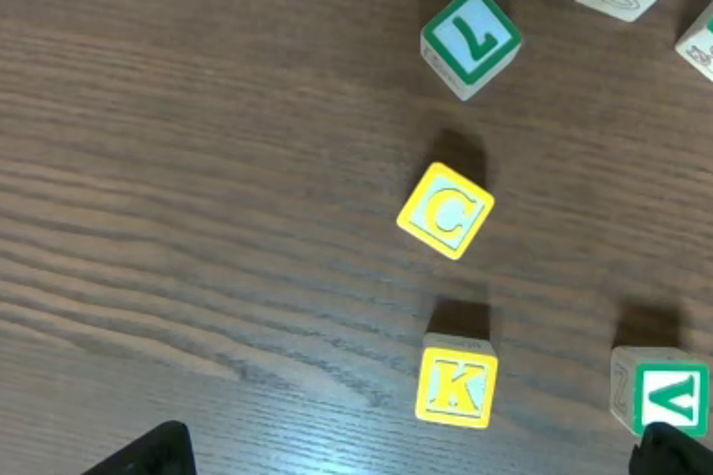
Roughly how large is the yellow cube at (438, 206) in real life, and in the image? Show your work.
Physical span ~ 3.0 cm
Edges: (413, 191), (477, 230)
Apparent span = sqrt((477 - 413)**2 + (230 - 191)**2) = 75 px
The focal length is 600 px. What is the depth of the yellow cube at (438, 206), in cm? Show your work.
Depth = focal length * physical span / apparent span = 600 * 3.0 / 75 = 24.0 cm
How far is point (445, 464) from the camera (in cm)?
27.2
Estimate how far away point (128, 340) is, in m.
0.272
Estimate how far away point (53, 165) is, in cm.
26.9
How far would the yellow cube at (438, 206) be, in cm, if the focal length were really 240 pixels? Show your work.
Depth = focal length * physical span / apparent span = 240 * 3.0 / 75 = 9.6 cm
